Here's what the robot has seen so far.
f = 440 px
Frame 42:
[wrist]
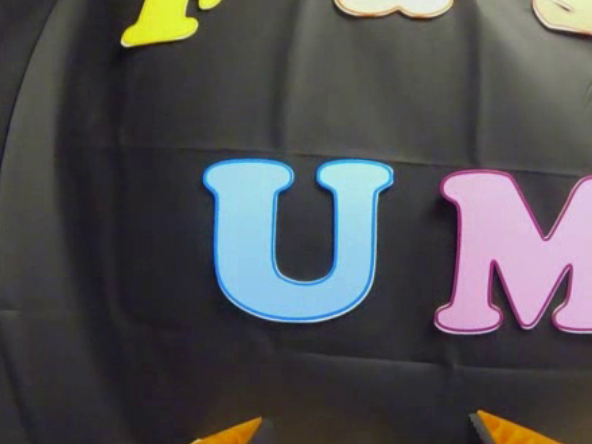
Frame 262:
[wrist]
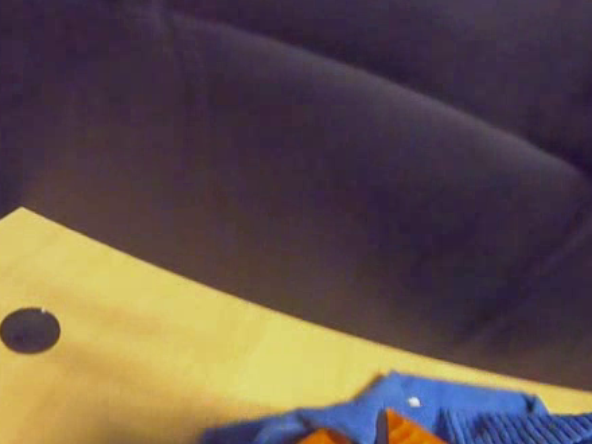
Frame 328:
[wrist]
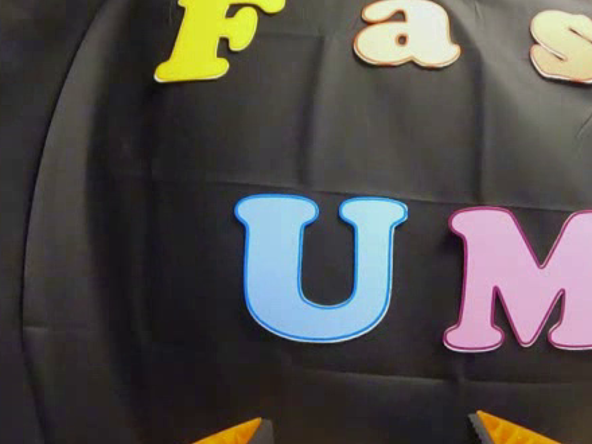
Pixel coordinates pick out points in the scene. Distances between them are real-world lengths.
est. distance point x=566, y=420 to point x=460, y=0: 136.0 centimetres
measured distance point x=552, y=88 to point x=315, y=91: 64.0 centimetres
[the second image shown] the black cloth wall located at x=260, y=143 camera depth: 29.2 centimetres
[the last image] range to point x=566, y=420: 79.6 centimetres
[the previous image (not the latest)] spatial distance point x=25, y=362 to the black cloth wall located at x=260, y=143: 27.4 centimetres
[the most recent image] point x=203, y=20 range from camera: 110.4 centimetres
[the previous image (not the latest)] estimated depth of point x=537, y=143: 24.1 centimetres
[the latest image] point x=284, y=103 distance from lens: 103.1 centimetres
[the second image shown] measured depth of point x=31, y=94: 31.2 centimetres
